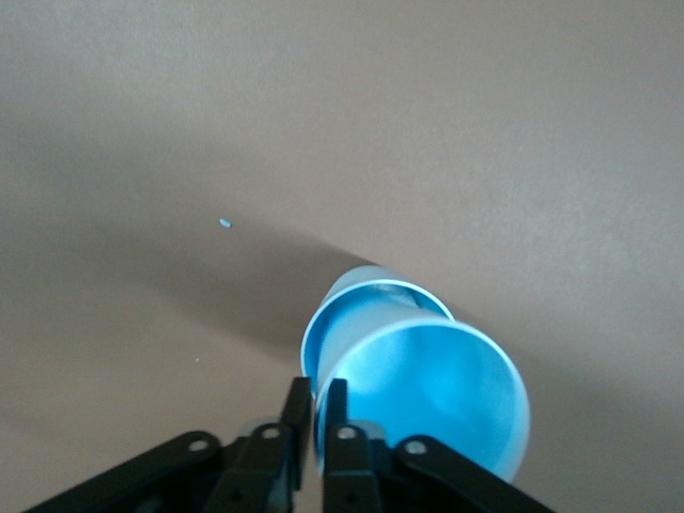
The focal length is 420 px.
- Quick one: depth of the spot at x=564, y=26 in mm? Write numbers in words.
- two hundred forty millimetres
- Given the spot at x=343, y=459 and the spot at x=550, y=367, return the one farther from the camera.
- the spot at x=550, y=367
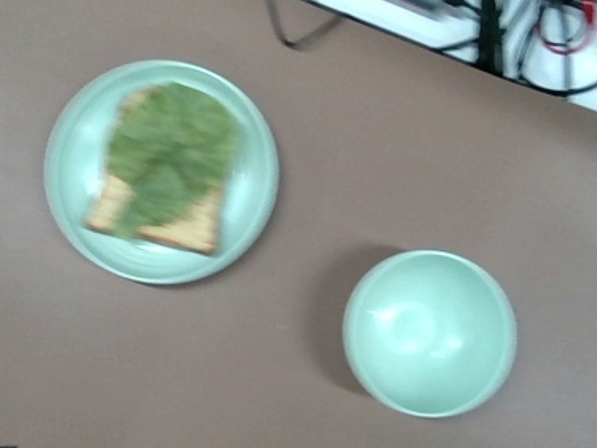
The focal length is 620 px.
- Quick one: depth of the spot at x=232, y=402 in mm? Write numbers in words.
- five hundred thirty-nine millimetres
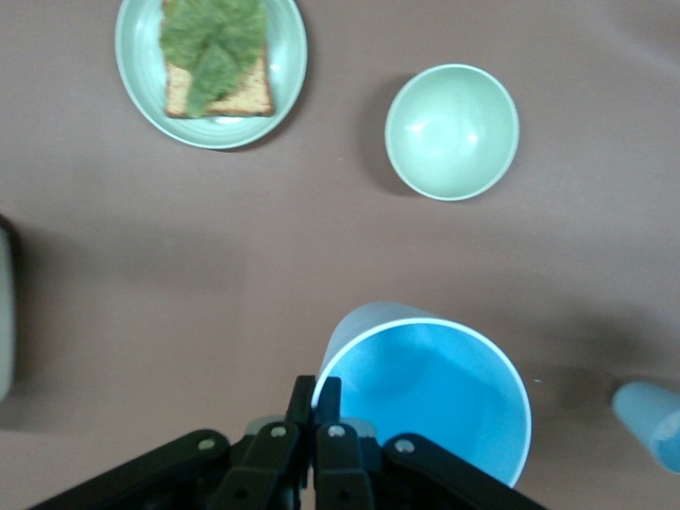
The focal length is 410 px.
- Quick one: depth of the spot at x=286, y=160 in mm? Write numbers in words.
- four hundred seventy-four millimetres
